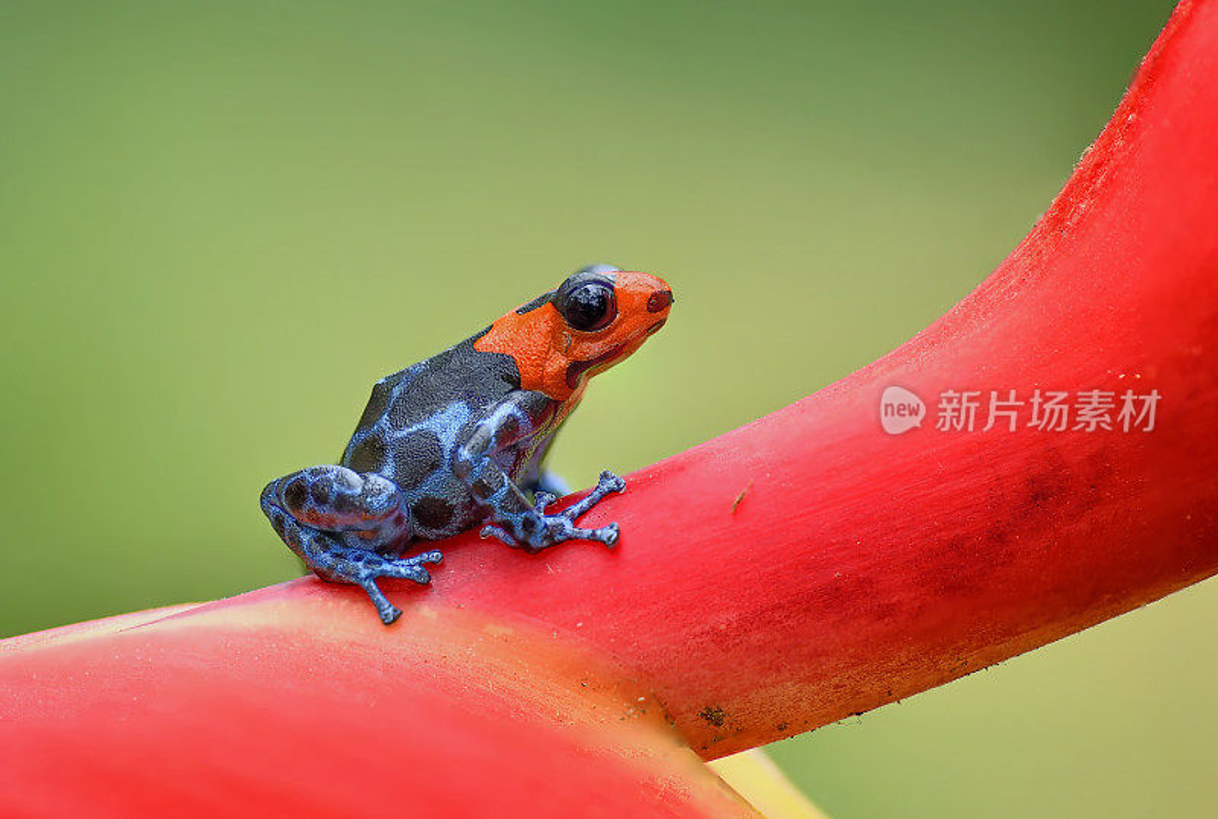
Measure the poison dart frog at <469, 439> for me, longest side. 1.8 cm
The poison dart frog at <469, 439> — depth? 5.1 cm
